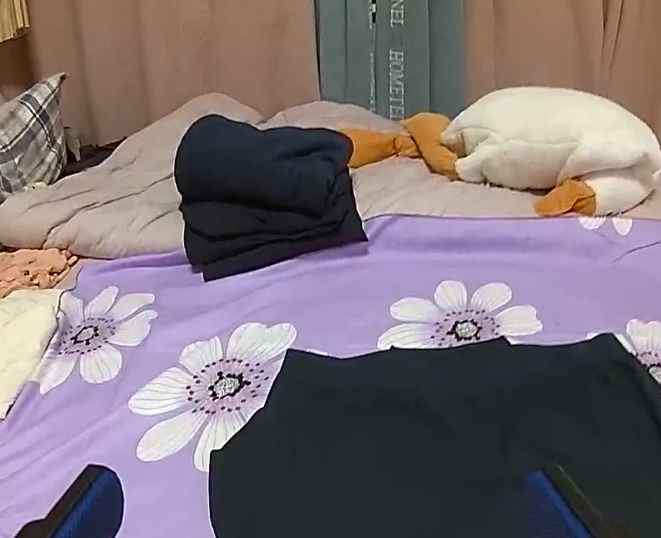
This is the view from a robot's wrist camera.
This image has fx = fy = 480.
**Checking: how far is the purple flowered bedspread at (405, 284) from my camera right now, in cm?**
73.3

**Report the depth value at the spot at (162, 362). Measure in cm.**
59.9

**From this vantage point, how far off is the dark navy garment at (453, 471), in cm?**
42.7

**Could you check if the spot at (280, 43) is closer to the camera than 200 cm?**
Yep

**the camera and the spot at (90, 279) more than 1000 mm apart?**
Nope

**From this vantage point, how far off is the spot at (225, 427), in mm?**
504

